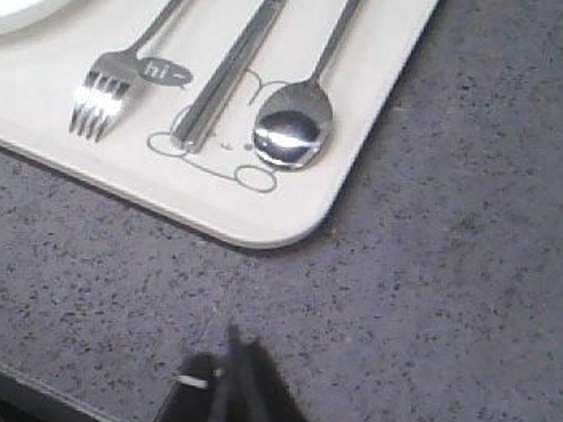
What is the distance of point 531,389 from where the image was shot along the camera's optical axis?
320mm

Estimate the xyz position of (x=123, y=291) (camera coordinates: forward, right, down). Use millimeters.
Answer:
(332, -67, 35)

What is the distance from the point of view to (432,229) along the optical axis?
1.187 feet

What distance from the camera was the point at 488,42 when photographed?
437mm

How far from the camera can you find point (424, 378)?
32.0cm

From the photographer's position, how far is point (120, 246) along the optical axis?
0.345 meters

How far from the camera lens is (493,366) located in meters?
0.325

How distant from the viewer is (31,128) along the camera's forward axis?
1.239 feet

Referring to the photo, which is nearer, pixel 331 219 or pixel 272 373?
pixel 272 373

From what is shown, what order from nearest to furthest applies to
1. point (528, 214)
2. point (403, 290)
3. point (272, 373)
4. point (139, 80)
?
point (272, 373) → point (403, 290) → point (528, 214) → point (139, 80)

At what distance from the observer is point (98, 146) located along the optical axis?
1.230ft

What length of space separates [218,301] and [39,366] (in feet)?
0.254

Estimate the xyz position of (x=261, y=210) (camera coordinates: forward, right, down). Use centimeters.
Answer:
(35.9, -0.9, 0.0)

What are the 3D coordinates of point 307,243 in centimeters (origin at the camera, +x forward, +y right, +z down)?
(35.3, 1.2, 1.5)

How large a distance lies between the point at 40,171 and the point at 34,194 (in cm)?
1.3

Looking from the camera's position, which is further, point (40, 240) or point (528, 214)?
point (528, 214)

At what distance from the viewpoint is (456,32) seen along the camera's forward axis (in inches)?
17.32

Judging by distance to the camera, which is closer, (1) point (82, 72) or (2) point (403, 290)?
(2) point (403, 290)

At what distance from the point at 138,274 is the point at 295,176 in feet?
0.289

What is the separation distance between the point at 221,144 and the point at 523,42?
179 mm

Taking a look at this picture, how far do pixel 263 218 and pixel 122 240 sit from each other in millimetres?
64

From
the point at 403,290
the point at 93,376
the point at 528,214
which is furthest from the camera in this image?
the point at 528,214

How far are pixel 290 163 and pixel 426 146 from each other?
0.225 ft
